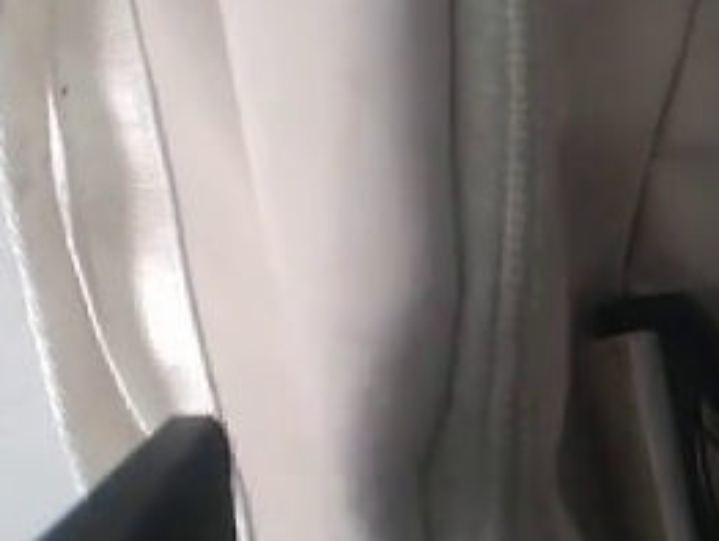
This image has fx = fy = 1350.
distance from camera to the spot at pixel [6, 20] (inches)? Roughly 10.4 inches from the viewpoint.
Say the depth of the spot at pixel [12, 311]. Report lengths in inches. 11.5 inches, roughly.
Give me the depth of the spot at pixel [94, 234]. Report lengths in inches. Somewhere near 10.6 inches.
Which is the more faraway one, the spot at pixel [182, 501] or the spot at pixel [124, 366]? The spot at pixel [124, 366] is further.
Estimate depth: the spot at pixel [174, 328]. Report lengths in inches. About 10.4 inches.
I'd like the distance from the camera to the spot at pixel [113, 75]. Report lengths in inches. The depth is 10.3 inches.
